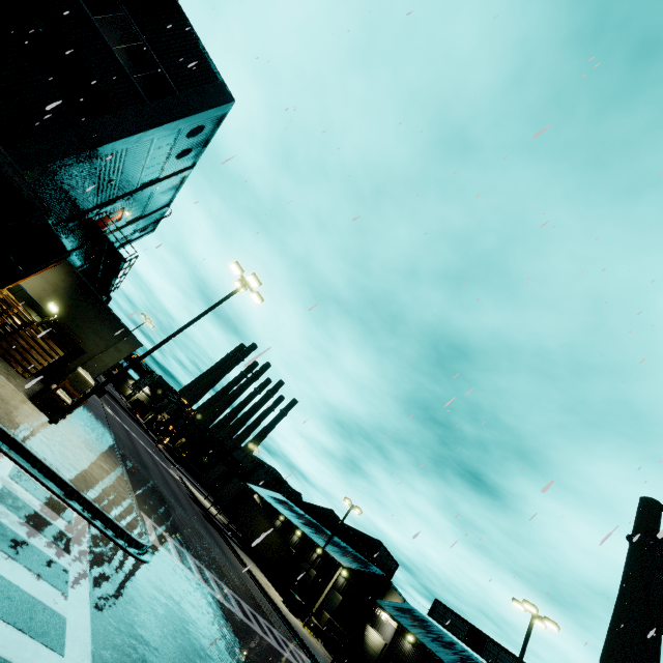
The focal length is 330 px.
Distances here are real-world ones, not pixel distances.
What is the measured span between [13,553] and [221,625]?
344 inches

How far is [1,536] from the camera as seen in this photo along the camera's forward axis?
5.61 meters

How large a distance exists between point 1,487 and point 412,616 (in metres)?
40.4

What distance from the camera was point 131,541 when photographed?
32.4 ft

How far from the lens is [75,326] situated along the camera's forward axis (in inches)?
760

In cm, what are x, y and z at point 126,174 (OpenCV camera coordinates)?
(-1129, -866, 1830)

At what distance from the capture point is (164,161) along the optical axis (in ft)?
65.8

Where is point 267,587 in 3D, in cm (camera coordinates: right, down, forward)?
(-528, 2126, 2748)

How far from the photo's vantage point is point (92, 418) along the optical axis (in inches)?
874

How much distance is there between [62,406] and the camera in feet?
42.7

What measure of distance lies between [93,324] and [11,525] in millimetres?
16573

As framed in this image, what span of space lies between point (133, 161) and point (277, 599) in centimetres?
3228

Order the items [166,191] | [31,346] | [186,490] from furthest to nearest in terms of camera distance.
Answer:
[186,490] > [166,191] > [31,346]

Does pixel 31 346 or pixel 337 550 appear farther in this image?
pixel 337 550

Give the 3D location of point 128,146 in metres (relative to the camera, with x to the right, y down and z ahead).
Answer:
(-9.43, -8.61, 15.43)

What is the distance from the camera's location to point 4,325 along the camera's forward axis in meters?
16.4

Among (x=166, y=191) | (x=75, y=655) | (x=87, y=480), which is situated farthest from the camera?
(x=166, y=191)

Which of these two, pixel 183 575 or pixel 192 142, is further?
pixel 192 142

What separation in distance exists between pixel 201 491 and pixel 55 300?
5291 cm

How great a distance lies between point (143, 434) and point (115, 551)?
56500mm

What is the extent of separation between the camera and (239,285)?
1766 cm

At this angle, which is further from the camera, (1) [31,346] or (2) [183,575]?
(1) [31,346]

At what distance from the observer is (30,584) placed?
5.26 metres
